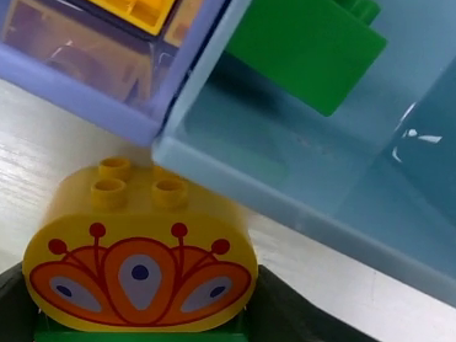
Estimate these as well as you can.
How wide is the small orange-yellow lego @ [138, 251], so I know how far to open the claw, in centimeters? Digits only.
5.6

